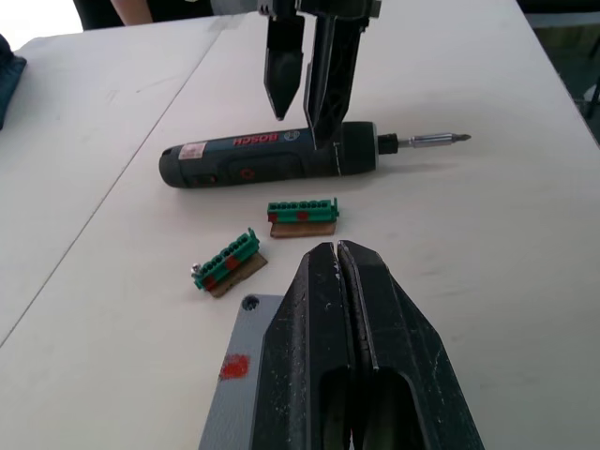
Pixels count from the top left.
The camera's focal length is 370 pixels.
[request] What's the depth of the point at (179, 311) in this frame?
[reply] 0.212 meters
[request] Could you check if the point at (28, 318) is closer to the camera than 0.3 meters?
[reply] yes
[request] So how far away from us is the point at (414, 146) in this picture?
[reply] 0.264 meters
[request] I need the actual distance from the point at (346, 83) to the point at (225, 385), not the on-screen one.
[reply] 0.161 meters
